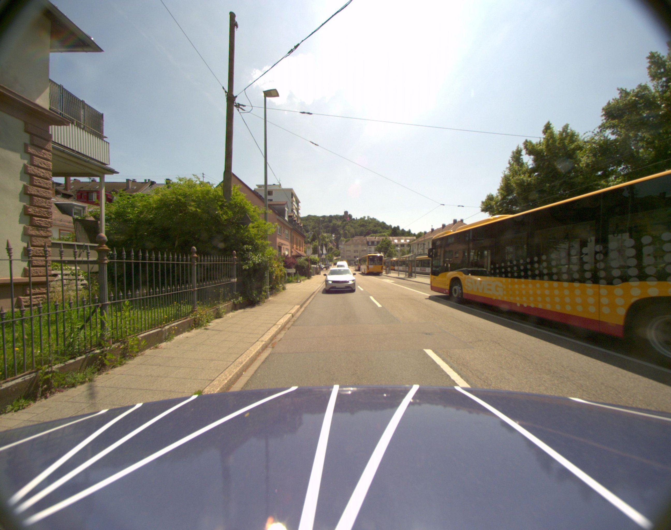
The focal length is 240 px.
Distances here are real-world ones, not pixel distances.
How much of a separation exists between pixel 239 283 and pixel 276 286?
397 centimetres

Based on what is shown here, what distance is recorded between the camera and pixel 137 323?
5162mm

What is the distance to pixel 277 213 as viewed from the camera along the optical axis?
1145 inches

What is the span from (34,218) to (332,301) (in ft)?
30.1

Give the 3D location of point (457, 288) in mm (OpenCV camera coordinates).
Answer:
(4679, 801, 9162)

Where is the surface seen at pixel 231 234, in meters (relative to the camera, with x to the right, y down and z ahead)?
(-3.52, -1.11, 7.87)

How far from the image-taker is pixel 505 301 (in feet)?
20.9

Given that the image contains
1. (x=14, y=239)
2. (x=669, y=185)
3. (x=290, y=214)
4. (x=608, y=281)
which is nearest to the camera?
(x=669, y=185)

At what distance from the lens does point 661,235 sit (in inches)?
201

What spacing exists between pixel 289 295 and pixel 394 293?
6004mm

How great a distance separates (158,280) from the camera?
9.40 m

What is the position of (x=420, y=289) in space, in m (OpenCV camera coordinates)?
(5.54, 1.49, 15.66)

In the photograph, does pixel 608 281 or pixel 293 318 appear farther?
pixel 293 318

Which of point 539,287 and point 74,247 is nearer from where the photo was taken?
point 539,287

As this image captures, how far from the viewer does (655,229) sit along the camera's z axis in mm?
4952

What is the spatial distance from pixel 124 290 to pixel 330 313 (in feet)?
25.8

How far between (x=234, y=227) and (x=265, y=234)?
116 cm

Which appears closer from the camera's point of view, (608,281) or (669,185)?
(669,185)

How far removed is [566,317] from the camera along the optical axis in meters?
4.65

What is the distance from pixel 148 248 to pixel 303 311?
19.9 ft

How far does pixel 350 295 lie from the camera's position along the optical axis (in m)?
13.3

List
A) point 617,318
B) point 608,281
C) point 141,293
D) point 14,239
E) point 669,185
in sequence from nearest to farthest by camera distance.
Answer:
point 669,185, point 617,318, point 608,281, point 14,239, point 141,293

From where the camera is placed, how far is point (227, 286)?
24.3 ft
